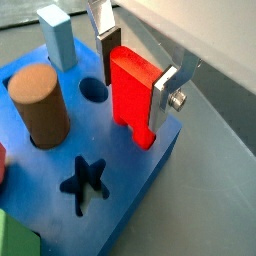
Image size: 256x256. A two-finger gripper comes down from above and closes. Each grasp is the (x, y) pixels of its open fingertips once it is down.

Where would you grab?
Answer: [[10, 130], [74, 97]]

